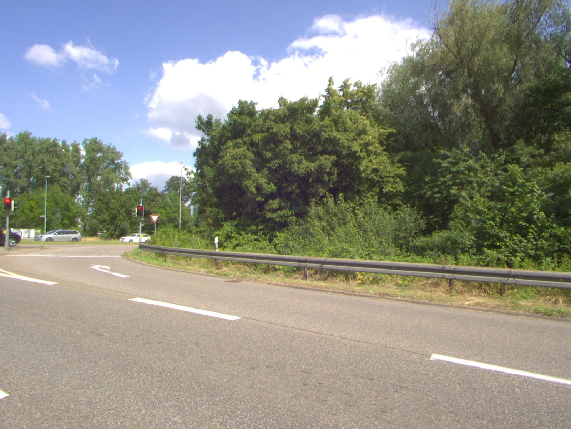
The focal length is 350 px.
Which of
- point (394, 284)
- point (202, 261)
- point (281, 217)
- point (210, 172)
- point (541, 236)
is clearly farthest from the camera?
point (210, 172)

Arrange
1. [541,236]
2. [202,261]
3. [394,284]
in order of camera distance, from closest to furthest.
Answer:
1. [394,284]
2. [541,236]
3. [202,261]

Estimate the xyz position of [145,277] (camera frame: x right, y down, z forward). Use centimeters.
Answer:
(-431, 187, 1073)

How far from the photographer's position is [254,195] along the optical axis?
21572 mm

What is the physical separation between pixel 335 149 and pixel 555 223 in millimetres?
14629

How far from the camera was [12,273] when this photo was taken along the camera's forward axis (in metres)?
10.5

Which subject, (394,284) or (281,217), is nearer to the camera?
(394,284)

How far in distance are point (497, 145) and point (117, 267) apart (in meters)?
24.2

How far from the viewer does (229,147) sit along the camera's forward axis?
25.6m

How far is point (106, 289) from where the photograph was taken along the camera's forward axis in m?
8.27

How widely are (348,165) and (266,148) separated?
5.70m

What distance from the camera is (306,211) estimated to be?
2255 centimetres

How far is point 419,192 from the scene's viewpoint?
950 inches

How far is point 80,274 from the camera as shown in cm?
1099

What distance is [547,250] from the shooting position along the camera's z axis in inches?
384

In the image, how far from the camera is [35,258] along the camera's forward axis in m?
15.6

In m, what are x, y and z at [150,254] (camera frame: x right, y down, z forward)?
(-7.14, 2.00, 18.42)

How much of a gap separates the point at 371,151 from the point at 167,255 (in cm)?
1429

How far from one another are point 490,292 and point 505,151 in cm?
1394

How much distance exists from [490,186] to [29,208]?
283 feet

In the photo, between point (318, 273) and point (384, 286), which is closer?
point (384, 286)

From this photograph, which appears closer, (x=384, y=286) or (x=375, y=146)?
(x=384, y=286)

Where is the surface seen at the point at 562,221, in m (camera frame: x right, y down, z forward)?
(8.04, 0.18, 10.17)
